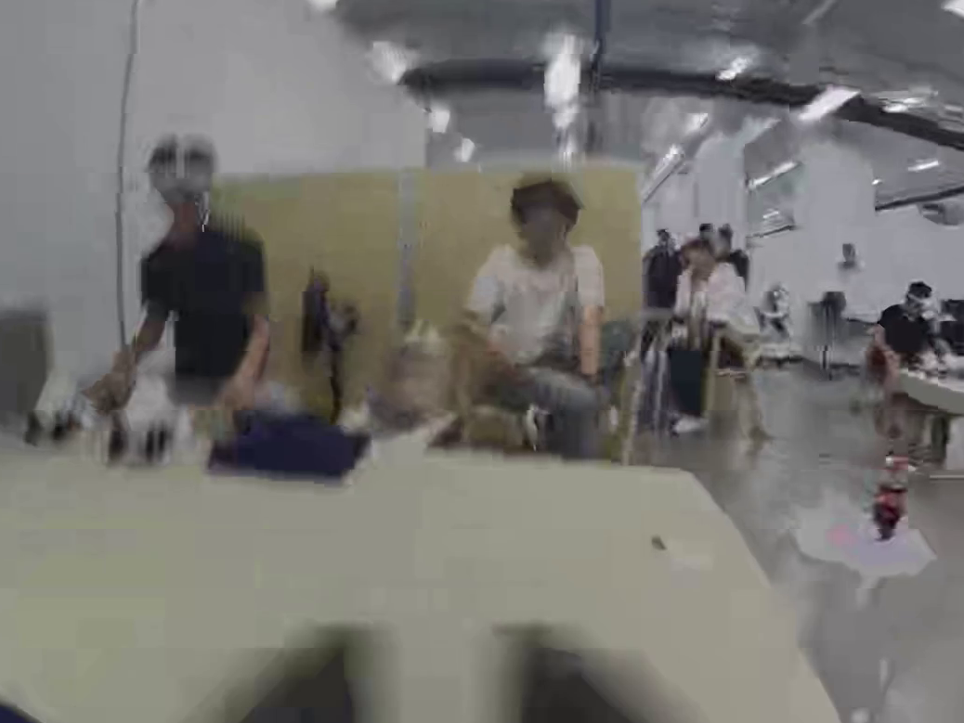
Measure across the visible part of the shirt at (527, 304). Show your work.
True size ≈ 47.6 cm
Opposite edges: (466, 304), (603, 305)
Size in the image = √((603 − 466)² + (305 − 304)²) = 137 px
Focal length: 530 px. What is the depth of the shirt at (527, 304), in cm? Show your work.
Distance = focal length × true size / size in the image = 530 × 47.6 / 137 = 184.1 cm
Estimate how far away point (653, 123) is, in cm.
613.0
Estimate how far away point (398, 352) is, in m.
2.129
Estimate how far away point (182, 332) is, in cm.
159.2
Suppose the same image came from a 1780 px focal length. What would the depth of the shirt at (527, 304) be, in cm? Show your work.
Distance = focal length × true size / size in the image = 1780 × 47.6 / 137 = 618.5 cm
